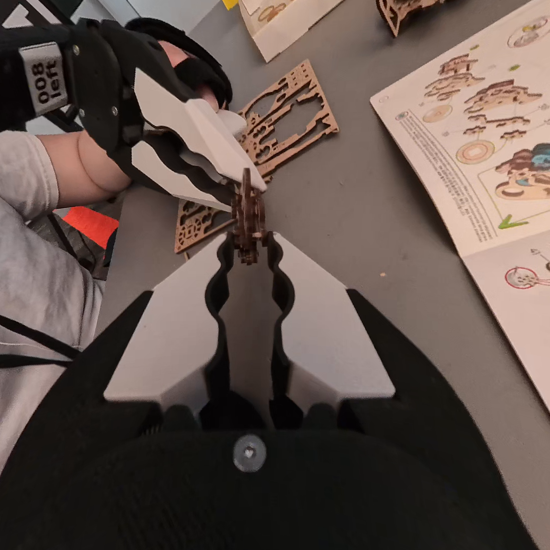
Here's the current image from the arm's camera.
The range from the camera to the point at [37, 129] is 56.2 inches.
The range from the camera to the point at [290, 27] is 12.0 inches.
The range from the camera to the point at [463, 99] is 6.5 inches.
The range from the camera to the point at [534, 1] is 7.0 inches.
The range from the camera to the point at [59, 510] is 1.7 inches.
